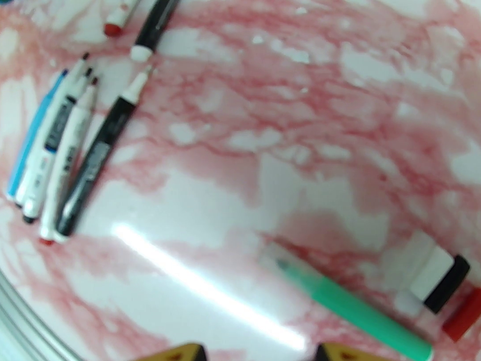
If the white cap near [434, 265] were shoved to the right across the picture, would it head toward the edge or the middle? the edge
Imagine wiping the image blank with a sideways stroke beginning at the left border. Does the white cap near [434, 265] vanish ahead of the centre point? no
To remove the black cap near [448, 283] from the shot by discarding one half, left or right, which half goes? right
